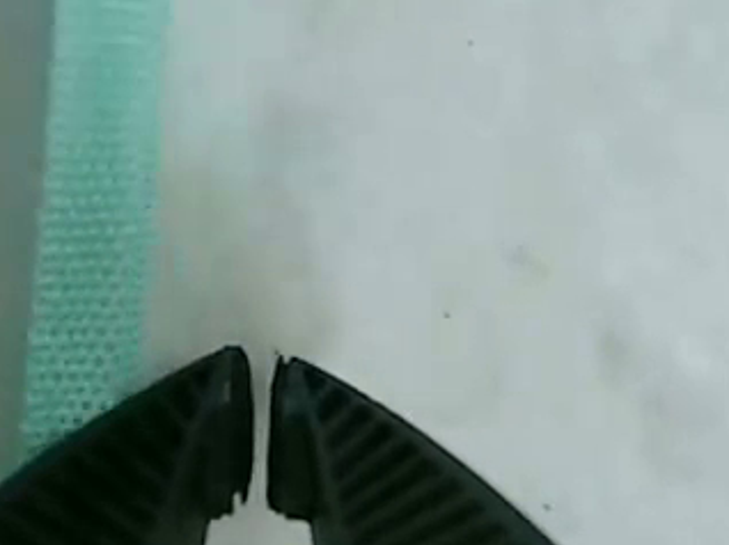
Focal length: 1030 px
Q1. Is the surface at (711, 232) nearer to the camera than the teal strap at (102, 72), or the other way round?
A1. The teal strap at (102, 72).

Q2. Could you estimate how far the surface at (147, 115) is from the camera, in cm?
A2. Roughly 12.1 cm.

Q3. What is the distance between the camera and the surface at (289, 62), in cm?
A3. Roughly 14.1 cm.

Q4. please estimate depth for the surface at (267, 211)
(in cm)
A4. Roughly 14.3 cm.

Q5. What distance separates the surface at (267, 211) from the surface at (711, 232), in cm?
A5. Roughly 6.4 cm.

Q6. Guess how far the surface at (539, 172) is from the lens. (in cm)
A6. Roughly 14.7 cm.

